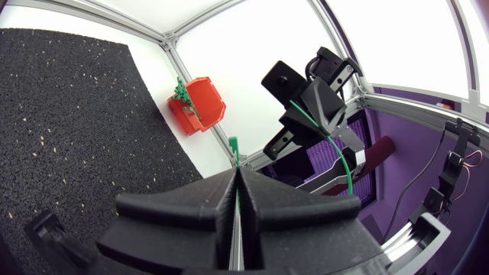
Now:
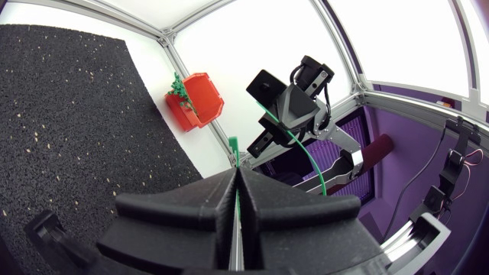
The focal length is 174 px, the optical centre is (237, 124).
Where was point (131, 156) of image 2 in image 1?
[135, 159]
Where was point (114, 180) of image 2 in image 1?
[119, 183]
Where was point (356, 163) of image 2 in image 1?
[359, 163]
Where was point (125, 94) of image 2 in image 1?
[129, 98]
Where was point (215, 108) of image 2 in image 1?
[217, 111]
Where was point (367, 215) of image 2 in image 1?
[369, 216]
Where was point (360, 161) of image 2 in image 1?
[362, 161]
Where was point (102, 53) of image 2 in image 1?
[106, 57]
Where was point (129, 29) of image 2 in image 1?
[132, 33]
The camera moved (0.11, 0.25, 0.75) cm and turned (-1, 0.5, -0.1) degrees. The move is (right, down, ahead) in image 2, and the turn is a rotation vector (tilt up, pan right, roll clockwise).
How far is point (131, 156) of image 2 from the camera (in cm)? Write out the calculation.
Match in image 1: (135, 159)
Lens distortion: too large to triangulate
Estimated depth: about 24.4 cm
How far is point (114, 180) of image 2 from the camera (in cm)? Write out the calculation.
Match in image 1: (119, 183)
Lens distortion: too large to triangulate
Estimated depth: about 18.9 cm
